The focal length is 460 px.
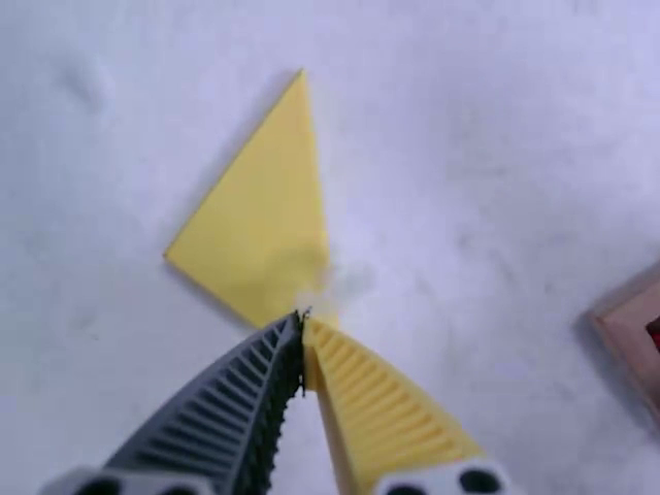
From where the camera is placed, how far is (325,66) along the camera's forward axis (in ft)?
0.463

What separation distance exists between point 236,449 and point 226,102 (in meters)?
0.100

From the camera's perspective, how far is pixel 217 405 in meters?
0.095

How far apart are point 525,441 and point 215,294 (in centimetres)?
11.1

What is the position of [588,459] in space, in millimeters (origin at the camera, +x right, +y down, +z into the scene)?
(86, 70, 154)

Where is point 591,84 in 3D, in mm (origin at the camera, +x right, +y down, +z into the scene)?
(79, -50, 142)

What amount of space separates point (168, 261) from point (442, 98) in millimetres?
97

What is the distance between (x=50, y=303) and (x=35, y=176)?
1.57 inches

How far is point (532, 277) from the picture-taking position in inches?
5.83

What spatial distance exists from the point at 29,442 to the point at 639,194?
21.2 cm

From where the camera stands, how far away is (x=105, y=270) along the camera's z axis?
0.147 metres

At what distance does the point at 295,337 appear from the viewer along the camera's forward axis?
123 millimetres

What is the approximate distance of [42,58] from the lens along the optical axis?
141 mm

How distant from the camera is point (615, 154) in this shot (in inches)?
5.67

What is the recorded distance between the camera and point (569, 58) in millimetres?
141

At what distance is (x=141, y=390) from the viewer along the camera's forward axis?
0.497 feet

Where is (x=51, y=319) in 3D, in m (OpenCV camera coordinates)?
(-0.089, 0.022, 0.149)
